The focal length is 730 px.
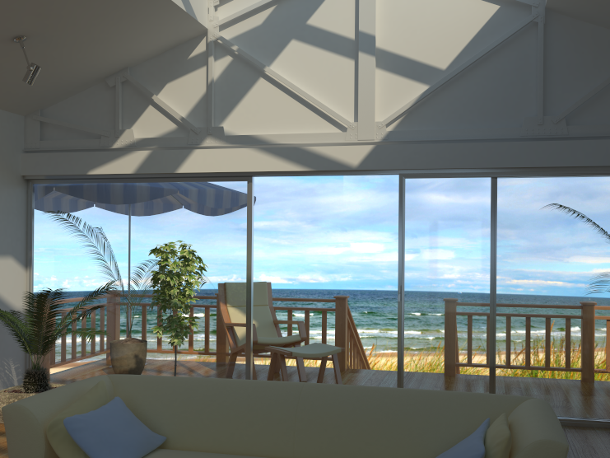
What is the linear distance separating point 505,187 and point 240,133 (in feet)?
7.45

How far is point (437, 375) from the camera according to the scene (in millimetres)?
5861

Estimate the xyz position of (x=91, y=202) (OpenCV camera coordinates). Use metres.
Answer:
(-1.95, -0.24, 6.71)

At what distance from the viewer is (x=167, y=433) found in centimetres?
372

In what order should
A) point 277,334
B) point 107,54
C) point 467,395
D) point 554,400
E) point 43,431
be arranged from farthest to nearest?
point 277,334, point 107,54, point 554,400, point 467,395, point 43,431

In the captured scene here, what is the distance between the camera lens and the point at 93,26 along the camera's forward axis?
5.63 m

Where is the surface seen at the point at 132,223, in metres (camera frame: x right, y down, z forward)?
(-1.56, -0.05, 6.60)

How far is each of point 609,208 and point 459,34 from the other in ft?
5.97

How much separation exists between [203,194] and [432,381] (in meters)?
2.53

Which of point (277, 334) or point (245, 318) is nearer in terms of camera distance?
point (245, 318)

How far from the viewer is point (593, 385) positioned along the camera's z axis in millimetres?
5572

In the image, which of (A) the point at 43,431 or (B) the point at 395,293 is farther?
(B) the point at 395,293

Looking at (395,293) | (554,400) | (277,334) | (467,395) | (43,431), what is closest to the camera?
(43,431)

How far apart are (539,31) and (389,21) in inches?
47.1

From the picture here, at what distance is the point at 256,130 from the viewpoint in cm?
632

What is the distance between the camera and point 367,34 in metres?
6.04

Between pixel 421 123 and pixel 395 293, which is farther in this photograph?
pixel 395 293

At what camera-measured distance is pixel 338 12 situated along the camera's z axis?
6171mm

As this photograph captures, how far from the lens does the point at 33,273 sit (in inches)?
269

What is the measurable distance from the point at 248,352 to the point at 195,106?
2195 millimetres

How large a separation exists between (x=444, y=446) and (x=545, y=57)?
3566 millimetres

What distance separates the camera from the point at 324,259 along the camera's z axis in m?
12.7

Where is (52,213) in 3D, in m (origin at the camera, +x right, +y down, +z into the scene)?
(-2.34, -0.14, 6.80)
